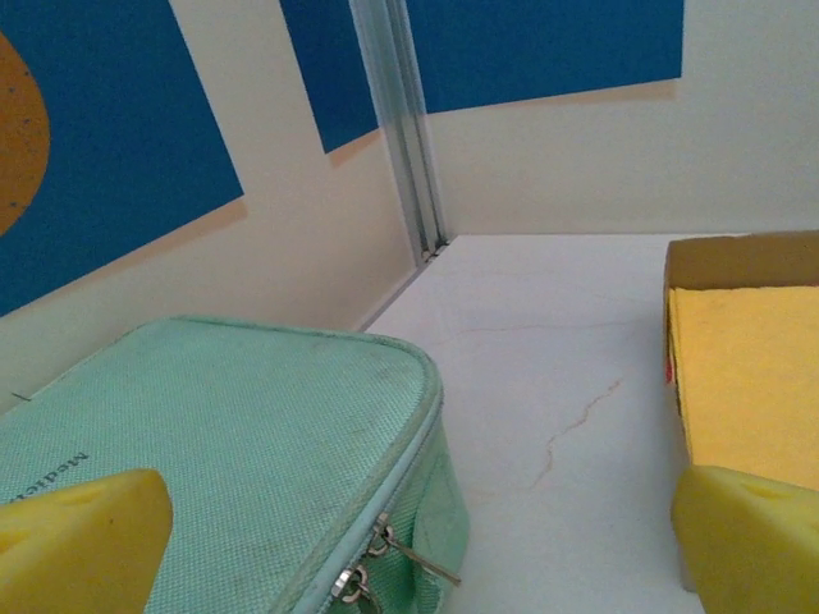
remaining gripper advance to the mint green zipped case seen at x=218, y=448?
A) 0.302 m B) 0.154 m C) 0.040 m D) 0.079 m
D) 0.079 m
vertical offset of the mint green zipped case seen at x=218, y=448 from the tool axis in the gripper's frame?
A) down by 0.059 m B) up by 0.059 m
A) down by 0.059 m
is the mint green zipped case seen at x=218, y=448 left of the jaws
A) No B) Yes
B) Yes
